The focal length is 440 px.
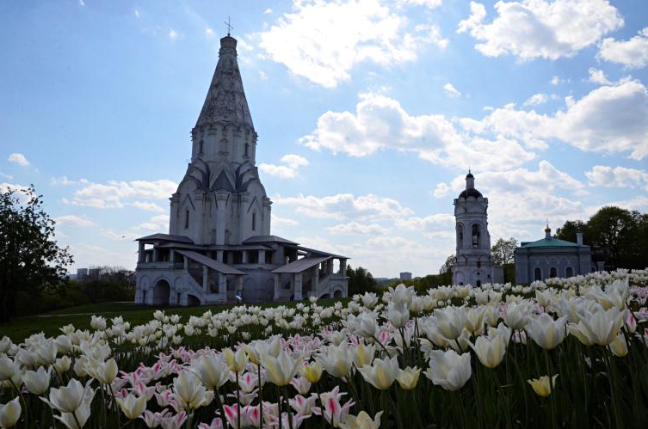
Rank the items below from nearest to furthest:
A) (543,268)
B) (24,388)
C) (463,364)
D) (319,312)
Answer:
(463,364) < (24,388) < (319,312) < (543,268)

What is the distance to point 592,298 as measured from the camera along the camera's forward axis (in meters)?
3.37

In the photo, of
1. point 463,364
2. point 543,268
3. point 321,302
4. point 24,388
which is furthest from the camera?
point 543,268

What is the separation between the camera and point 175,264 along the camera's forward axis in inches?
1681

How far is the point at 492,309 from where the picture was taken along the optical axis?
3257 millimetres

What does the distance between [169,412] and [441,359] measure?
5.40 ft

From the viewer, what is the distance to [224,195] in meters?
47.1

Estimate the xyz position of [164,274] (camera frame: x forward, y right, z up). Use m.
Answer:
(42.88, -15.40, -5.82)

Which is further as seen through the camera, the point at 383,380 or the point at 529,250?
the point at 529,250

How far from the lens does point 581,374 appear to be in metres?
2.61

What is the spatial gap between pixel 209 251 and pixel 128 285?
25113mm

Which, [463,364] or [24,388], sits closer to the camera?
[463,364]

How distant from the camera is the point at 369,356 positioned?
239 centimetres

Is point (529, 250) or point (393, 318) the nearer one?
point (393, 318)

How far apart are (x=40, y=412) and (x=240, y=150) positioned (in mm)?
48230

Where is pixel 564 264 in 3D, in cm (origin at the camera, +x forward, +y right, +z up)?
(5296, 2894, -600)

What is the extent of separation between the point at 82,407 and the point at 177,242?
4551 centimetres

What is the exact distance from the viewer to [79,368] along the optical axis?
3.35 m

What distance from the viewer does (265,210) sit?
51.3m

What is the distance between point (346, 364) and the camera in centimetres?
235

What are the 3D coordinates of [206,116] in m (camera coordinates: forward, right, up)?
(50.79, -13.52, 11.24)

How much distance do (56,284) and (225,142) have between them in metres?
24.5

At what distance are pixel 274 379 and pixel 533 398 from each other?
144 cm
